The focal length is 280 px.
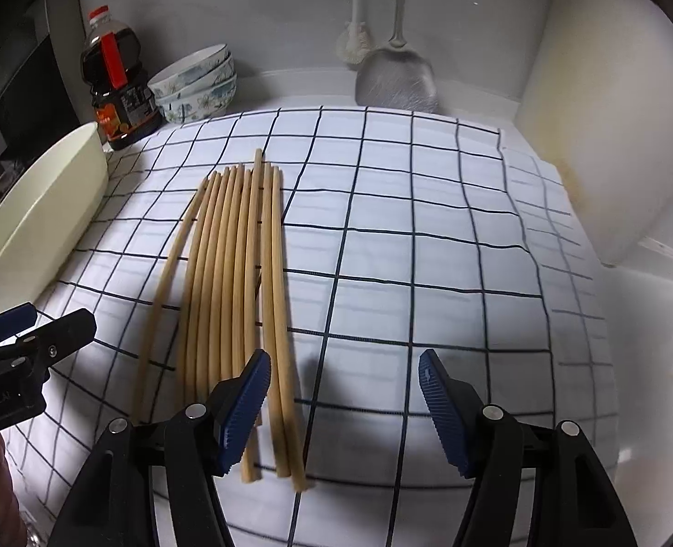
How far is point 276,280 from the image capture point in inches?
6.69

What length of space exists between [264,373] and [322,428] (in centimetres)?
4.7

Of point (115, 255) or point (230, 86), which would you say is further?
point (230, 86)

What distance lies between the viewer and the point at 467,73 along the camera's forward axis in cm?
29.4

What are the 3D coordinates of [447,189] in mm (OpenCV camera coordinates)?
(93, -72, 220)

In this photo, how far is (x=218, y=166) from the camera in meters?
0.251

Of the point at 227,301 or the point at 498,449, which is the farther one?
the point at 227,301

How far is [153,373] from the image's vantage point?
0.139 m

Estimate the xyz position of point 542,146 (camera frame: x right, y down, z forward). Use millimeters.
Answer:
(258, -167, 262)

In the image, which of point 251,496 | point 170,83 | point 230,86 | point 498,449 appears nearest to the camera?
point 498,449

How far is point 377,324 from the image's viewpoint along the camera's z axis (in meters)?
0.157

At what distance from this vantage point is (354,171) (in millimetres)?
234

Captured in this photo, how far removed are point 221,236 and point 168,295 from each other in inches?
2.24

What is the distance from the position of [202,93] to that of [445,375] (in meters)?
0.367

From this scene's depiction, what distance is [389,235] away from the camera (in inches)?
7.52

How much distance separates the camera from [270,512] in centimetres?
9.8

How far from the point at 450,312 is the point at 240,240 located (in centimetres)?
14.6

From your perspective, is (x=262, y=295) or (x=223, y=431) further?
(x=262, y=295)

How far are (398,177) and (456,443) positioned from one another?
8.25 inches

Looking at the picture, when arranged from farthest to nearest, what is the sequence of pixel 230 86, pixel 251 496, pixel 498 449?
pixel 230 86 > pixel 251 496 > pixel 498 449

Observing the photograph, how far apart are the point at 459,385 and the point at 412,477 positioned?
0.065 meters

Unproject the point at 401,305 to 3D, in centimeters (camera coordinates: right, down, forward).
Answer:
(3.8, 1.9, 16.2)

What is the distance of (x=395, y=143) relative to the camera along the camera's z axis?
24.8cm
